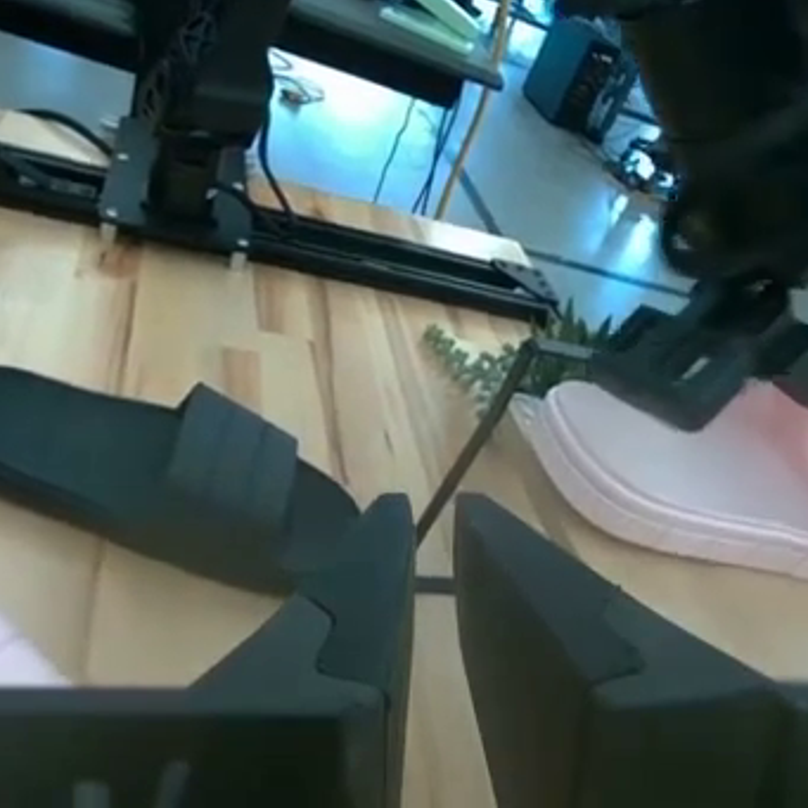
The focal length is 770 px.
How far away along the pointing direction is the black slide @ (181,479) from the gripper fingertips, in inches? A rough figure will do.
10 in
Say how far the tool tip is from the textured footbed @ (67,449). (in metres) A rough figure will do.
0.35 m
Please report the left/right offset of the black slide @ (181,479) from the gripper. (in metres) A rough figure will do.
left: 0.11 m
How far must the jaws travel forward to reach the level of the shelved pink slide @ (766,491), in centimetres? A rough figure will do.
20 cm
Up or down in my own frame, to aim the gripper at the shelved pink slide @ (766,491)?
down
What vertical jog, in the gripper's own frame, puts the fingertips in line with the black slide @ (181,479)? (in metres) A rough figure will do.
down: 0.12 m
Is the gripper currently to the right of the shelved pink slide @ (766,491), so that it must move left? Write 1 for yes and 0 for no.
0
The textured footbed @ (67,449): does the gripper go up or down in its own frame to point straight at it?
down
